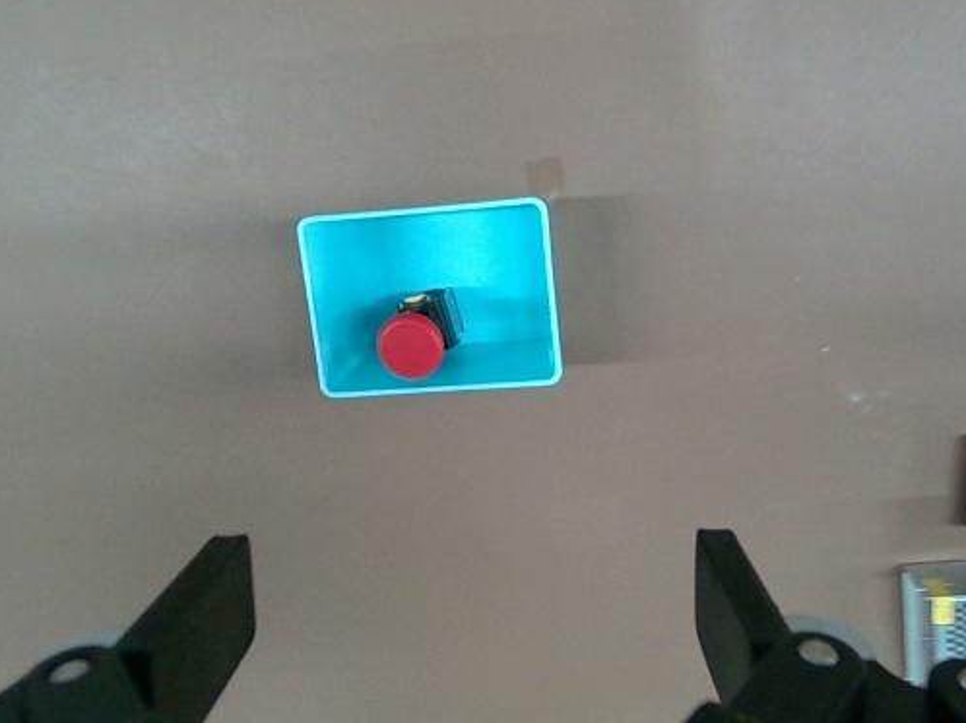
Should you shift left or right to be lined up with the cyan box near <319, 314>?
left
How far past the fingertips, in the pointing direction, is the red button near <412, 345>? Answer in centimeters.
26.8
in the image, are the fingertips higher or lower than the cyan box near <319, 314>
lower
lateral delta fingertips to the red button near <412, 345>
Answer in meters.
left: 0.055
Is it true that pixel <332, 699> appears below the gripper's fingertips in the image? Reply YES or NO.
YES
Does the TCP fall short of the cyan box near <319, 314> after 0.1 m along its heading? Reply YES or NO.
YES
